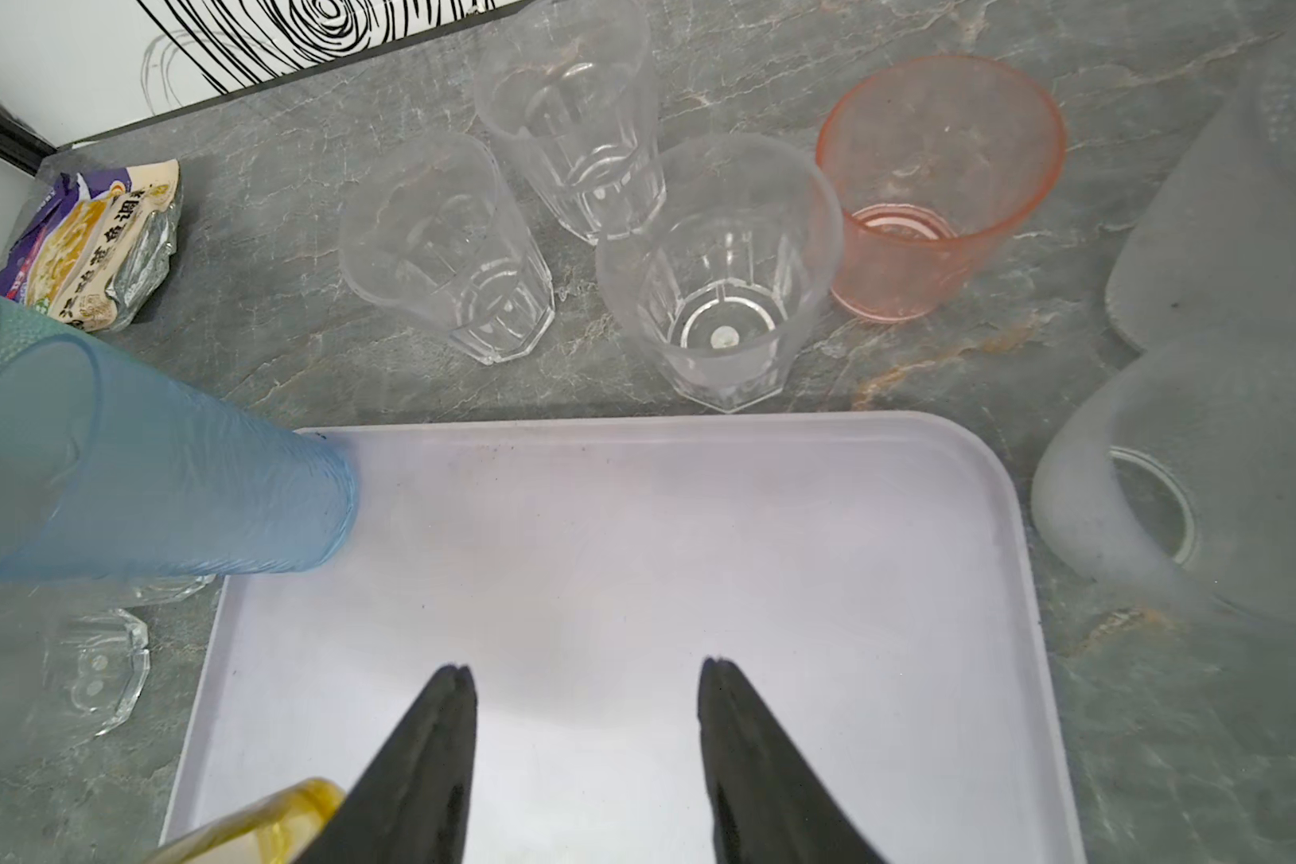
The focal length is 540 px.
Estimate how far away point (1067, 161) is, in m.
0.24
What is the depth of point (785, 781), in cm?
6.6
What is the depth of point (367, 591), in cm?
28.5
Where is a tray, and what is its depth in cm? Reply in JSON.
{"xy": [566, 554], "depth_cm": 25.7}
